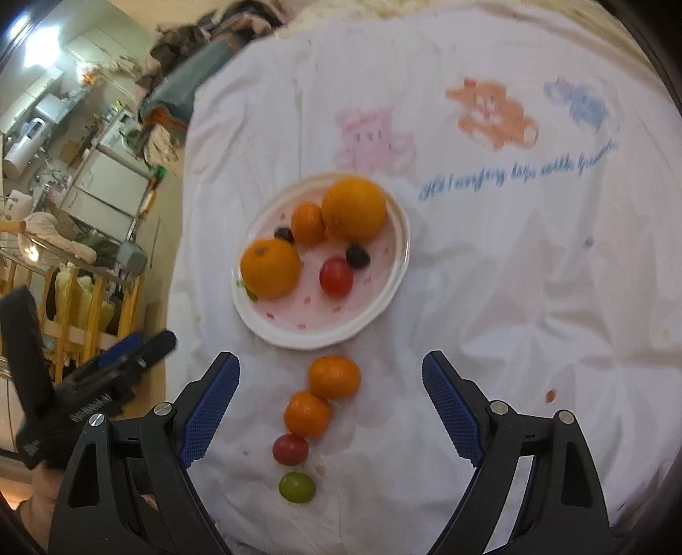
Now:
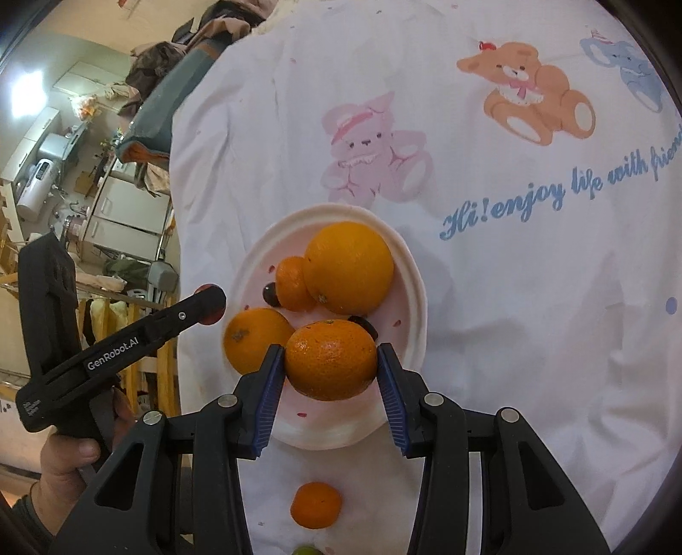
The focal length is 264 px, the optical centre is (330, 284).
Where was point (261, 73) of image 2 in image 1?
[279, 72]
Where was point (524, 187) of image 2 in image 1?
[478, 172]
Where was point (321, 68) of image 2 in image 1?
[338, 78]
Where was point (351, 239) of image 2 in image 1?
[362, 186]
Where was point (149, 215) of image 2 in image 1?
[126, 196]
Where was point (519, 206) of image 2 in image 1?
[473, 183]
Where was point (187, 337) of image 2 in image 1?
[187, 276]
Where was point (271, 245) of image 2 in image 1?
[286, 198]
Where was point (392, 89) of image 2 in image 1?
[394, 103]
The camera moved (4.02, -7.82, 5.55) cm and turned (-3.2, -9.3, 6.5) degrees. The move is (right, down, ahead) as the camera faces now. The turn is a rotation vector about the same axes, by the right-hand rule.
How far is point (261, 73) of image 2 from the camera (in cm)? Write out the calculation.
Same point in image 1: (279, 72)
Lens distortion: too large to triangulate
Depth by eye ≈ 39.7 cm
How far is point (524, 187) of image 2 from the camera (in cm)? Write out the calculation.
Same point in image 1: (478, 172)
Lens distortion: too large to triangulate
Depth by eye ≈ 12.8 cm
